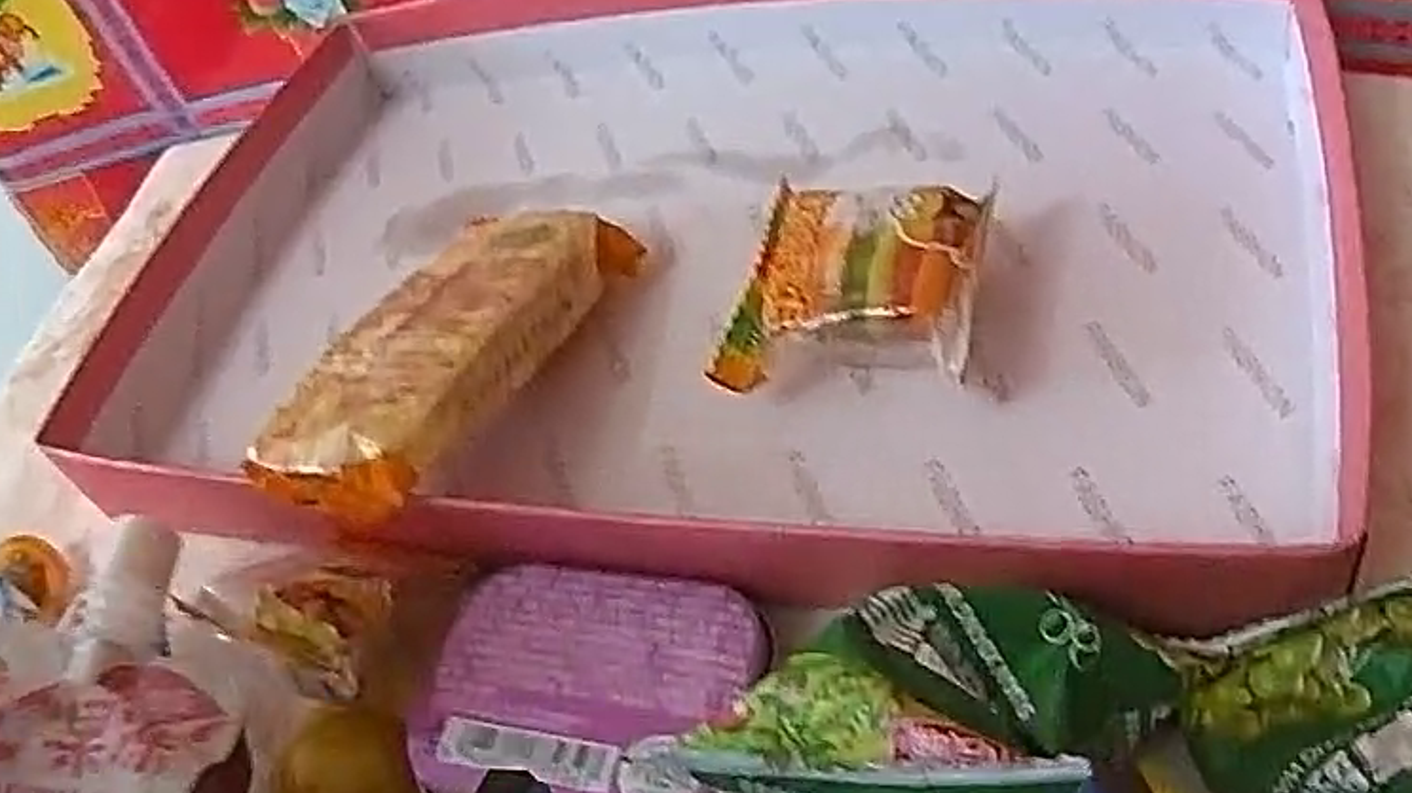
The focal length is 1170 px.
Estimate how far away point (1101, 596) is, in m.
0.17
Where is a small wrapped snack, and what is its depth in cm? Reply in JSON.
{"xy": [864, 281], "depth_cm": 21.3}
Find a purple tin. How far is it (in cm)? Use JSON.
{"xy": [602, 702], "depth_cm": 17.9}
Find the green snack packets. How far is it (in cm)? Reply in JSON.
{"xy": [1198, 738], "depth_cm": 15.6}
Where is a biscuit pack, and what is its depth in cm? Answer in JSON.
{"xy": [437, 357], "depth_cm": 20.9}
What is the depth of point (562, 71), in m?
0.32
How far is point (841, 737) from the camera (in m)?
0.14
